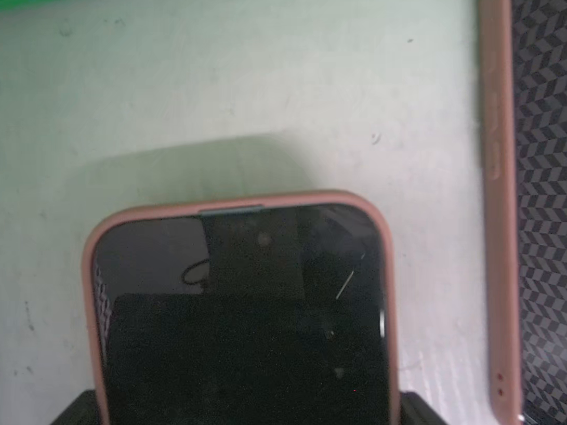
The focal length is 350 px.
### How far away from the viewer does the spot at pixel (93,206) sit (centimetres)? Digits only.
9.4

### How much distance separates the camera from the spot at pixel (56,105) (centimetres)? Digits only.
8.9

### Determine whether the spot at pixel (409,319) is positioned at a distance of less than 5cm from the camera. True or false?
false

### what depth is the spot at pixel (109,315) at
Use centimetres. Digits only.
7.5

